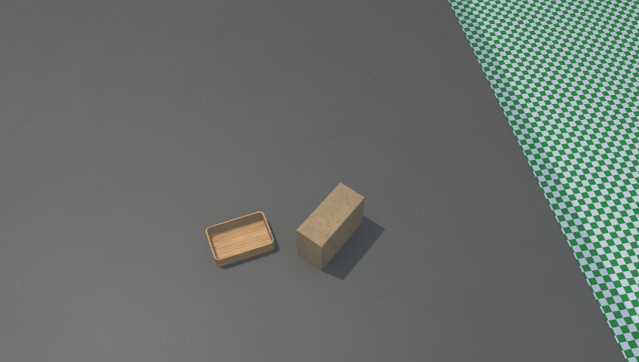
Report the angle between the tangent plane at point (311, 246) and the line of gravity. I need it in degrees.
0

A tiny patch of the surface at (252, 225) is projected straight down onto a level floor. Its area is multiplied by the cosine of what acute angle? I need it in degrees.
1

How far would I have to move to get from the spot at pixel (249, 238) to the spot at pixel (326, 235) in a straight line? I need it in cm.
11.6

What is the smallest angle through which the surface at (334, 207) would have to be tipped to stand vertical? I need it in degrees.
90

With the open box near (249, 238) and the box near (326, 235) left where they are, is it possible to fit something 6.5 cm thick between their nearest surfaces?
no

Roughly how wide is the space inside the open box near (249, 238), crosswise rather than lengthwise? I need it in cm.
4.7

